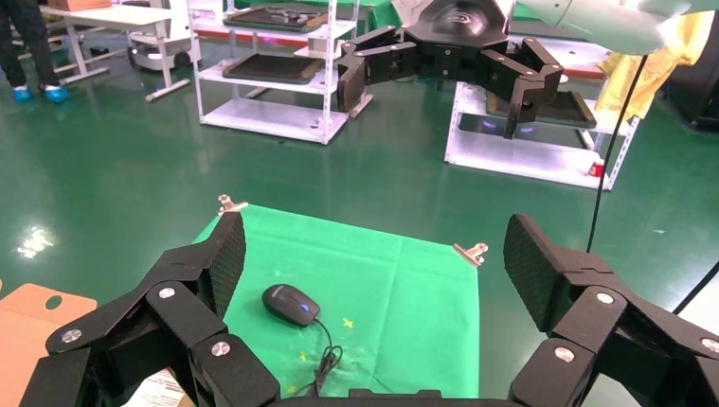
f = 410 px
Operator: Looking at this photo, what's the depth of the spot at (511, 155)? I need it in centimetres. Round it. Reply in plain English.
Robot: The spot at (511, 155) sits 240 cm from the camera.
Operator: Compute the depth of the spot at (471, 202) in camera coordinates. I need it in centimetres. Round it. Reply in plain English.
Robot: The spot at (471, 202) has a depth from the camera of 204 cm.
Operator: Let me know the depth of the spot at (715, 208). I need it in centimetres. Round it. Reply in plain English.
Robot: Relative to the camera, the spot at (715, 208) sits at a depth of 206 cm.
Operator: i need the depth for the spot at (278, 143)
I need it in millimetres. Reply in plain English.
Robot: The camera sees the spot at (278, 143) at a depth of 2435 mm.
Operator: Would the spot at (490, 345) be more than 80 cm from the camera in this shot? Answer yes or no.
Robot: Yes
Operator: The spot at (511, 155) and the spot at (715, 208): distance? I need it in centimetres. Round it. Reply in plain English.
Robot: The direct distance between the spot at (511, 155) and the spot at (715, 208) works out to 100 cm.
